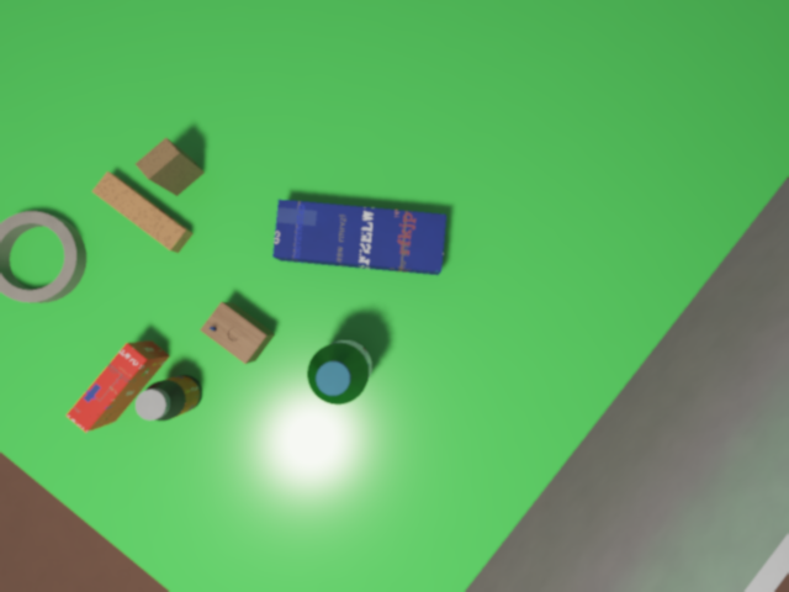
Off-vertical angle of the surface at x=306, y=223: 90 degrees
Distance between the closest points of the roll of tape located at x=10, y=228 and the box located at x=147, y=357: 10.8 centimeters
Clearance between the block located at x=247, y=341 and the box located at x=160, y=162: 14.1 centimeters
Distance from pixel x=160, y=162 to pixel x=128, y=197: 8.6 centimeters
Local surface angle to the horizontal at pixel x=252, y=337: 0 degrees
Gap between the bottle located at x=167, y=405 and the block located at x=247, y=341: 5.7 centimeters
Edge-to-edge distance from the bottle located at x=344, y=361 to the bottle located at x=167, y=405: 13.8 centimeters
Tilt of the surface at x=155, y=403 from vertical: 90 degrees
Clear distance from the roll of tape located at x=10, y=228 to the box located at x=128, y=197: 4.9 centimeters
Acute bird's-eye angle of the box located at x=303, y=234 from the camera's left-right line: 5 degrees
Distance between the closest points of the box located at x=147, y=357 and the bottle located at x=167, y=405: 1.9 centimeters
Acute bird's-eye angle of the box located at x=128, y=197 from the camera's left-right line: 37 degrees
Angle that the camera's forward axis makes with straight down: 2 degrees
